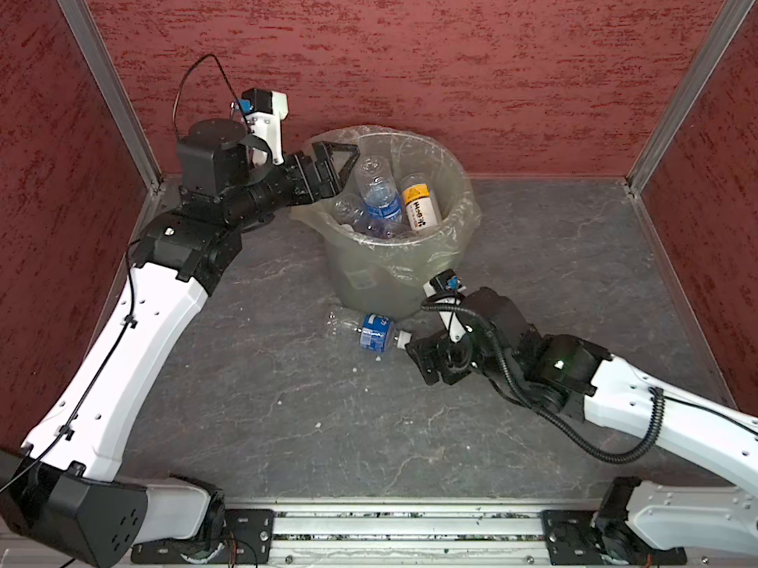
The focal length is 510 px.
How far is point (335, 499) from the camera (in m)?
0.800
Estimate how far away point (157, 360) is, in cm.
46.4
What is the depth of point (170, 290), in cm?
46.9
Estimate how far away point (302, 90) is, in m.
1.071
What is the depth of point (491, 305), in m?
0.584
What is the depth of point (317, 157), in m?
0.604
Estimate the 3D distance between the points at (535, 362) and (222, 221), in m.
0.391
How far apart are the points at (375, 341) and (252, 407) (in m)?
0.244
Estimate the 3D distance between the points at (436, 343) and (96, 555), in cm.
42.8
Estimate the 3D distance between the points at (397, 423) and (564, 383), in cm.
41.1
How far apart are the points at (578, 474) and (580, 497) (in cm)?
3.3
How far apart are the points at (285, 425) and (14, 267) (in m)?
0.506
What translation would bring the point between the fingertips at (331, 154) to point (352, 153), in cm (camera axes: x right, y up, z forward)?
3.1, -0.4, -4.4
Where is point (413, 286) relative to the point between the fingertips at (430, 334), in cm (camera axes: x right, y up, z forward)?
-2.5, 7.4, 1.1
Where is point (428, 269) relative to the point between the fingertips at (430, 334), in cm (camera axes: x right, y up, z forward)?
0.0, 10.0, 1.7
